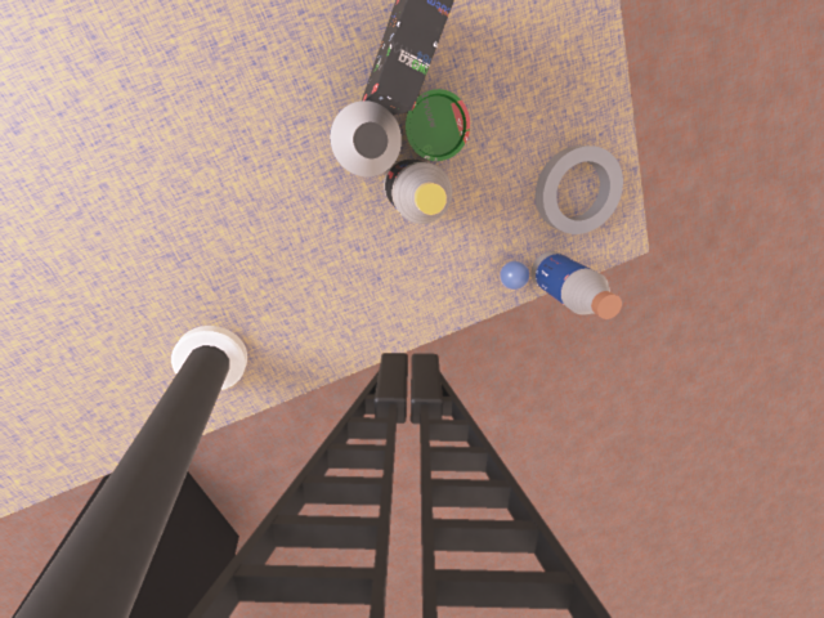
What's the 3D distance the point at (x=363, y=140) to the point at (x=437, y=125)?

18 cm

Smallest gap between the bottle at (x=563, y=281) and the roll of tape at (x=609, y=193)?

3 cm

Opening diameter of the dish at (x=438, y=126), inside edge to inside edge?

7 cm

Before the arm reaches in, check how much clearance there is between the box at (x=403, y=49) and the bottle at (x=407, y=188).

5 cm

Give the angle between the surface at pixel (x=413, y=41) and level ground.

0°

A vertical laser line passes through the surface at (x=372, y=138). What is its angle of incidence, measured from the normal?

0°

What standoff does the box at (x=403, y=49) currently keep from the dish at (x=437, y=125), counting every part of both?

2 cm

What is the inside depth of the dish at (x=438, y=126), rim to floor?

1 cm

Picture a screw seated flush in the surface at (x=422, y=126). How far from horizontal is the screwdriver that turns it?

90°

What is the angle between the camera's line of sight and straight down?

24°

